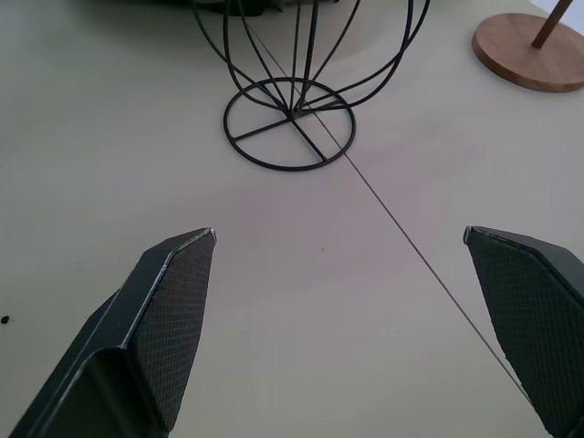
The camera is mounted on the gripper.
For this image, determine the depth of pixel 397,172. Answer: Pixel 397,172 is at a depth of 30.6 centimeters.
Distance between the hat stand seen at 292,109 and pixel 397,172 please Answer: Between the hat stand seen at 292,109 and pixel 397,172, the distance is 11.1 centimeters.
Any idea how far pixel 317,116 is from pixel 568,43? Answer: The estimated distance from pixel 568,43 to pixel 317,116 is 34.2 centimeters.
